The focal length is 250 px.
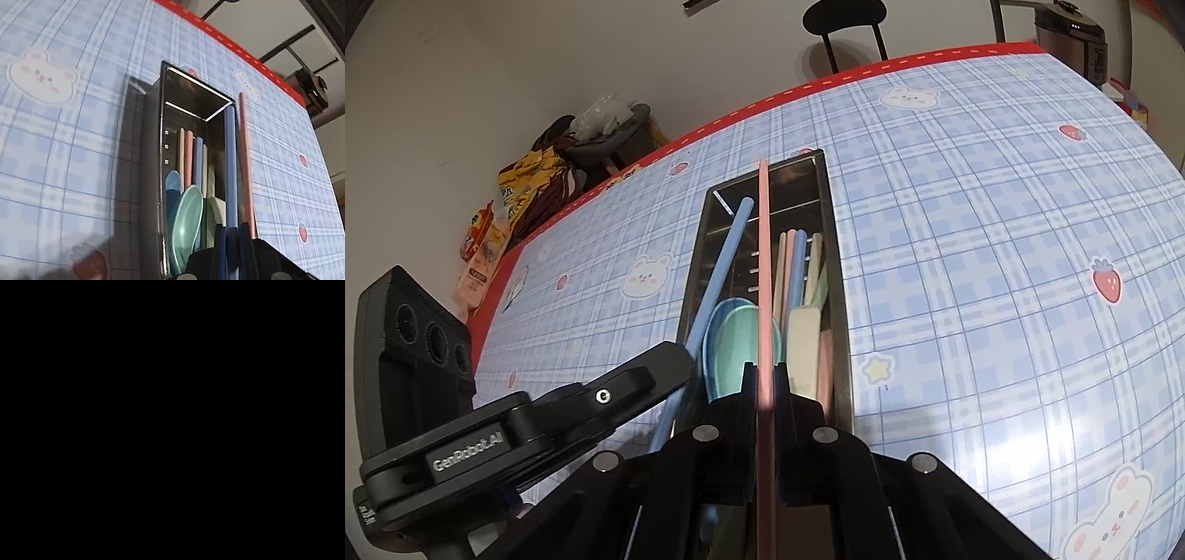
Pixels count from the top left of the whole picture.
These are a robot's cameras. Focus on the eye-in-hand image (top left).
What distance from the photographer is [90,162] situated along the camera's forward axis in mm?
180

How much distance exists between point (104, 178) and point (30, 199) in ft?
0.20

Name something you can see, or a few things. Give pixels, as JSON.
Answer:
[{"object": "blue chopstick", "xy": [231, 170]}]

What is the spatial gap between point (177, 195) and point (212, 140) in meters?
0.11

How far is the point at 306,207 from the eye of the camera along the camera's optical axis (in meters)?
0.34

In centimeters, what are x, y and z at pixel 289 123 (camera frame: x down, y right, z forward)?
(-3.6, 22.8, 45.2)

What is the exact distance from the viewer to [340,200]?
5.417 ft

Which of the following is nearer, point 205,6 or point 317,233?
point 317,233

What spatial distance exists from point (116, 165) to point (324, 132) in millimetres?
1878

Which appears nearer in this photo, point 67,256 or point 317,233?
point 67,256

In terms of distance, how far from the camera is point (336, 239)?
0.36 metres

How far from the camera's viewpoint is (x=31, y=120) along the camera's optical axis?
0.16m

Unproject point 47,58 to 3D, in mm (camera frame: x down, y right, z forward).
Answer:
(-74, -116, 195)

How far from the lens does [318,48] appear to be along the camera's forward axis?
1254 millimetres

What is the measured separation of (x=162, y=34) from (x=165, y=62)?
0.416ft

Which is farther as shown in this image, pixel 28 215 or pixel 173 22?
pixel 173 22

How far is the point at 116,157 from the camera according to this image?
0.20 metres

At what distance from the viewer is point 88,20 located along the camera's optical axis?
0.25 metres
